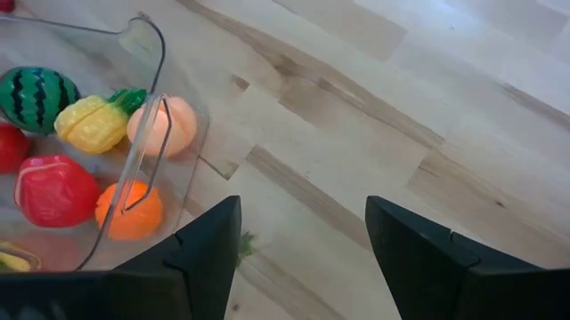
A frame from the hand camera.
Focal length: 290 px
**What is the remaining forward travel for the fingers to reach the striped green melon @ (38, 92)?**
That'd be 16.1 cm.

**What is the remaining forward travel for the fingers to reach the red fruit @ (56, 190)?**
That'd be 10.8 cm.

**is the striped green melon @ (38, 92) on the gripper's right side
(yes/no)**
No.

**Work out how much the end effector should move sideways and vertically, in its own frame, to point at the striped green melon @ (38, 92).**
It's 22.7 cm to the left and 2.2 cm up.

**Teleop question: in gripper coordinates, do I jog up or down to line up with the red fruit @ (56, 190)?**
In the gripper's own frame, the vertical direction toward the red fruit @ (56, 190) is down.

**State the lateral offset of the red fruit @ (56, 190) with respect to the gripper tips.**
Just about 19.1 cm to the left.

